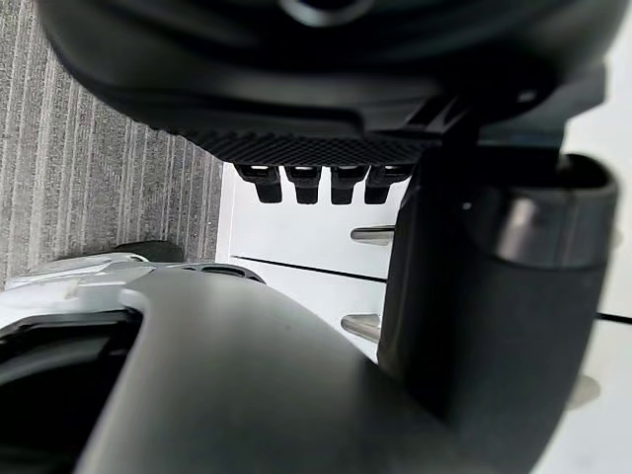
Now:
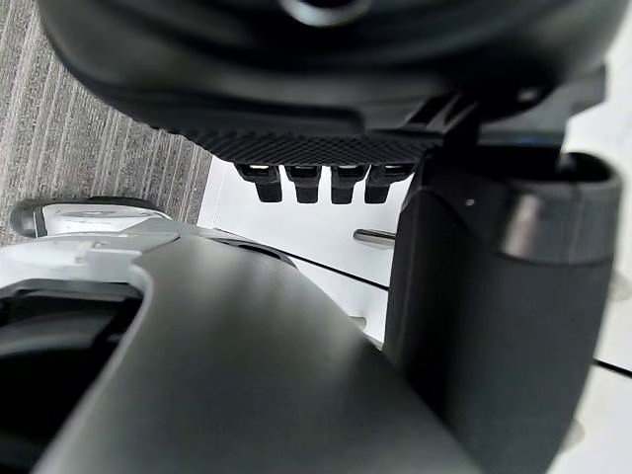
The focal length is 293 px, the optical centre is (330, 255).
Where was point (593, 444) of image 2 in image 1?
[611, 398]
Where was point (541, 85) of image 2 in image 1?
on the gripper
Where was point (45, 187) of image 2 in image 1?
[76, 243]
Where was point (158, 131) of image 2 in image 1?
[169, 176]
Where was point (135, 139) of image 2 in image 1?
[150, 187]
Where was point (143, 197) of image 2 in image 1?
[163, 238]
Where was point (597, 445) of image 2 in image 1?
[615, 398]
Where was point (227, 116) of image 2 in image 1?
on the gripper
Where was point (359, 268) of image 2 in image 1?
[365, 267]
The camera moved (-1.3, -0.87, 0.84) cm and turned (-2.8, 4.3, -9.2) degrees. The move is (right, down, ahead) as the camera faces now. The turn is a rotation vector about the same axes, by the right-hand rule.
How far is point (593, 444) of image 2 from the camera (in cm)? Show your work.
Match in image 1: (611, 398)
Lens distortion: small
Corrected for the turn = (611, 398) rotated by (2.8, -4.3, 9.2) degrees = (543, 410)
Disparity in x = 543 − 593 = -50 px
Pixels from centre = 543 − 330 = 213 px
Depth = (focal length × move right − pixels from centre × move ahead) / disparity = (293 × (-1.3) − 213 × 0.84) / (-50) = (-380.9 − 178.92) / (-50) = -559.82 / (-50) = 11.2 cm
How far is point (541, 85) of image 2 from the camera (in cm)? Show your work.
Match in image 1: it moves with the camera, so can't triangulate
Depth ≈ 4.5 cm
